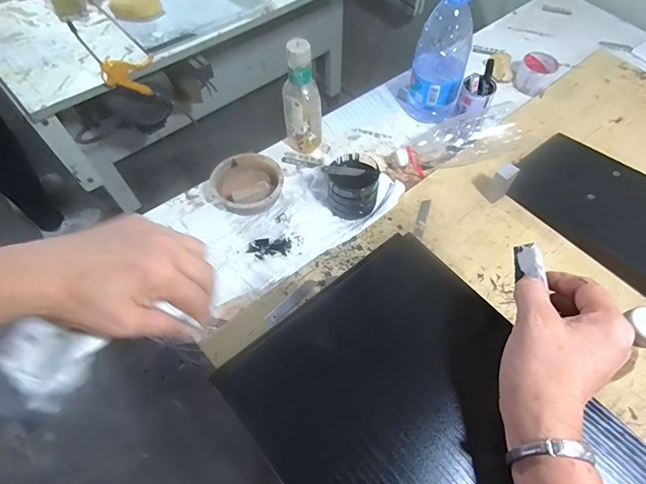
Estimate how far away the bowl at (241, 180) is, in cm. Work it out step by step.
Edges: (209, 181), (283, 181)
True size ≈ 13.8 cm
Apparent size = 283 − 209 = 74 px
Focal length ≈ 380 px
Distance = focal length × true size ÷ apparent size = 380 × 13.8 ÷ 74 = 70.9 cm
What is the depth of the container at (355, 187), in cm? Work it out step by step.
Edges: (351, 153), (351, 220)
True size ≈ 12.1 cm
Apparent size = 220 − 153 = 67 px
Distance = focal length × true size ÷ apparent size = 380 × 12.1 ÷ 67 = 68.6 cm
